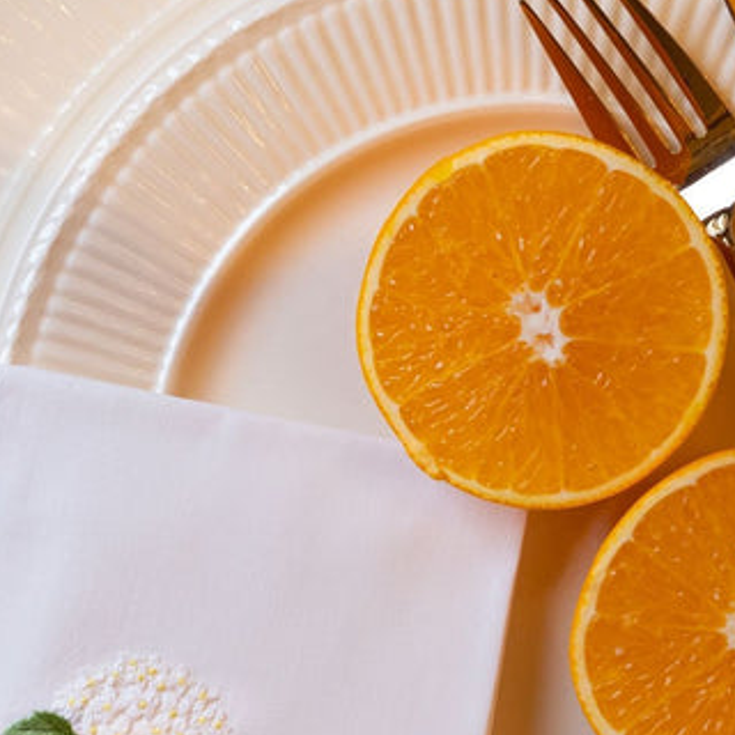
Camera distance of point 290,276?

0.351 m

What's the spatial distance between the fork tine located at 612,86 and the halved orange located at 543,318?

0.055 m

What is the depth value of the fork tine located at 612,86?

0.344 m

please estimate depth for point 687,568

0.326 m

